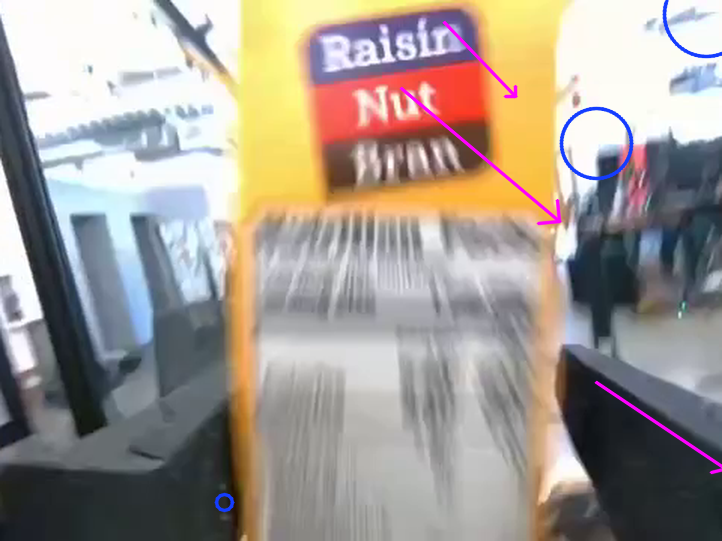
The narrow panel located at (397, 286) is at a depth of 7.2 centimetres.
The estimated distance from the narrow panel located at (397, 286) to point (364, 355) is 1.2 centimetres.
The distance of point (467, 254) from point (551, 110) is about 2.5 centimetres.
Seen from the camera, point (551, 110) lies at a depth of 7.0 centimetres.
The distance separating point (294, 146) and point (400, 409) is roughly 4.3 centimetres.
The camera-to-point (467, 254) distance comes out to 7.1 centimetres.
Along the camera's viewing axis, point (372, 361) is 7.4 centimetres out.
